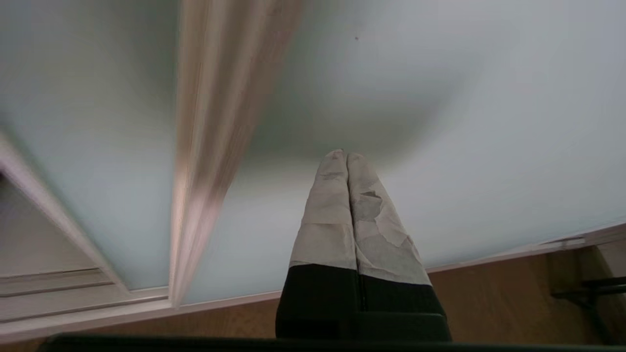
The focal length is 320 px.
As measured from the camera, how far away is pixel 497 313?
46.51 inches

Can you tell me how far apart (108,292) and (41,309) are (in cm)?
10.5

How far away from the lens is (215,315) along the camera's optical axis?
2.508 ft

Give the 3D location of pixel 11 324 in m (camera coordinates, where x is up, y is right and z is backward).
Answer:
(-0.263, -0.541, -0.555)

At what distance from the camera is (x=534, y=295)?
1306mm

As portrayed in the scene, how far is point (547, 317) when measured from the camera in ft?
4.18

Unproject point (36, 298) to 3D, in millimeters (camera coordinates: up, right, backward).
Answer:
(-226, -521, -580)

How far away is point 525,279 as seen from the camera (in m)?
1.32

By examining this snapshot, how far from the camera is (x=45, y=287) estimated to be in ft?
1.95

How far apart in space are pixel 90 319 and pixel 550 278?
1.66 meters

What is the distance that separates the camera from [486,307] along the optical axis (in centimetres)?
117.2

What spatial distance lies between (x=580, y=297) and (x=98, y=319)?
181.6cm

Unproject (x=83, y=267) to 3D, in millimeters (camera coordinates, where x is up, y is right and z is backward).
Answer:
(-182, -471, -632)

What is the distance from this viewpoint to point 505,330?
1160 mm

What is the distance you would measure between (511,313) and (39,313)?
1.45 metres

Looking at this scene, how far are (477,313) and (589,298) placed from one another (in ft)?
2.15

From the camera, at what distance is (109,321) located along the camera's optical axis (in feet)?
2.12
